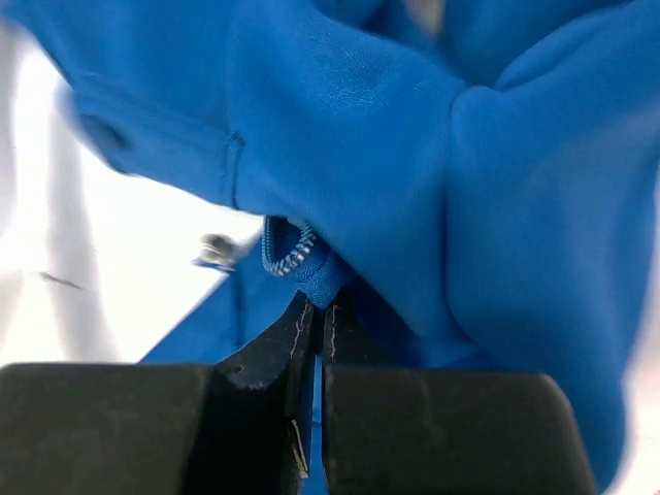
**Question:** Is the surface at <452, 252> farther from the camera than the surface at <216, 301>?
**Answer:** no

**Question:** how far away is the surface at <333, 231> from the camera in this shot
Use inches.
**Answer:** I'd estimate 4.4 inches.

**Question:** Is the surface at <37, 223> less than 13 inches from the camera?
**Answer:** yes

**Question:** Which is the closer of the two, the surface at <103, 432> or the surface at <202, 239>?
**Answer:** Pretty sure it's the surface at <103, 432>.

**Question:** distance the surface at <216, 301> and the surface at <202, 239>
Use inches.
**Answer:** Looks like 1.5 inches.

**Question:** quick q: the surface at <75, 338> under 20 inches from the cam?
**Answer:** yes

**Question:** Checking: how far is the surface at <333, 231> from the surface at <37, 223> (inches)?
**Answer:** I get 9.0 inches.

